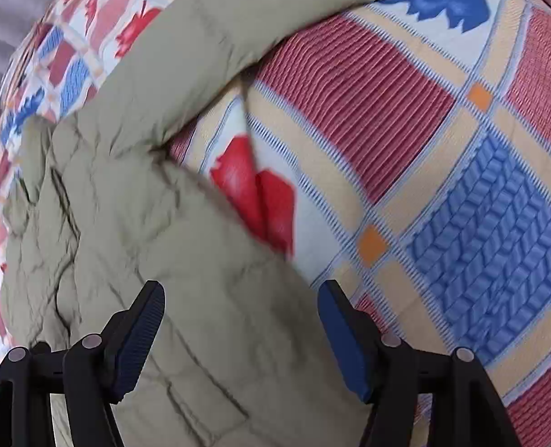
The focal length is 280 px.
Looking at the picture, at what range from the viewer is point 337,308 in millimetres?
93

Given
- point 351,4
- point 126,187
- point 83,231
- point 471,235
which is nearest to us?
point 471,235

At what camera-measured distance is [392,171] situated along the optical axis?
15.0 centimetres

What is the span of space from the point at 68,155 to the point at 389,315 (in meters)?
0.386

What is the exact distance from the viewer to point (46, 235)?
0.282 meters

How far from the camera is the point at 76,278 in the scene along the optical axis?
0.814 ft

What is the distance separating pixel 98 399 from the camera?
1.86 inches

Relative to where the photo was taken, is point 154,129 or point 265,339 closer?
point 265,339

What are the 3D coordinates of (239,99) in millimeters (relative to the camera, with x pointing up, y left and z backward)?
(88, 24, -184)

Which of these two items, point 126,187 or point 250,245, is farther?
point 126,187

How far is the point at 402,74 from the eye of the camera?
5.89 inches

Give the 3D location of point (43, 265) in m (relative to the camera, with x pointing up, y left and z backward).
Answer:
(-0.062, 0.317, -0.284)

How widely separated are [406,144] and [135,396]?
274mm

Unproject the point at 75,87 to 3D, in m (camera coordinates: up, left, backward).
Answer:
(0.237, 0.338, -0.348)

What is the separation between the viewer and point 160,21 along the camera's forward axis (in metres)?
0.216

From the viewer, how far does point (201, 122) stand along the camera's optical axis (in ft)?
0.665

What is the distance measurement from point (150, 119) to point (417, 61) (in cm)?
20.9

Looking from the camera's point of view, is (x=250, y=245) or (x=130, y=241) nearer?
(x=250, y=245)

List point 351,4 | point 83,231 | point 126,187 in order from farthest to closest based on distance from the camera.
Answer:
point 83,231
point 126,187
point 351,4

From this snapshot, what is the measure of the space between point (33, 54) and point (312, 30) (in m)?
0.879

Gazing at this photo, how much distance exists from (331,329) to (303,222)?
7.9 cm

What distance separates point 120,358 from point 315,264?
116mm

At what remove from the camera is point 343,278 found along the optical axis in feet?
0.500
